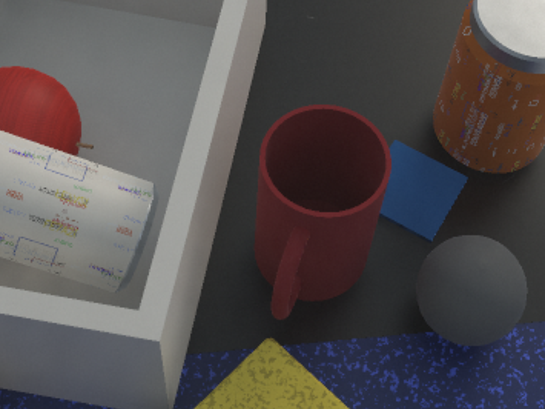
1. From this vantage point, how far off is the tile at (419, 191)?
Approx. 26.6 inches
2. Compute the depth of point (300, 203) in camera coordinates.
Approx. 26.2 inches
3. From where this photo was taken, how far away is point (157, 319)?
Approx. 19.7 inches
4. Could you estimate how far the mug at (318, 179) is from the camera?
Approx. 25.4 inches
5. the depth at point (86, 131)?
Approx. 27.1 inches
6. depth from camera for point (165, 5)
Approx. 28.5 inches
